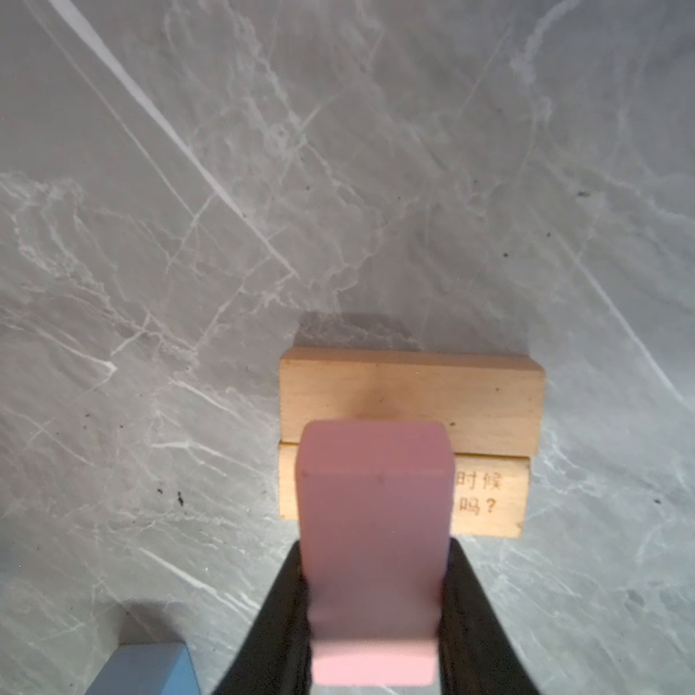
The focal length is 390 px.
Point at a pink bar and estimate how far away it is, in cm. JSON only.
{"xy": [375, 469], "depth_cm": 7.1}
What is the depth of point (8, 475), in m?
0.143
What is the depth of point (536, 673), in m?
0.147
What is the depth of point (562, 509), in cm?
13.2
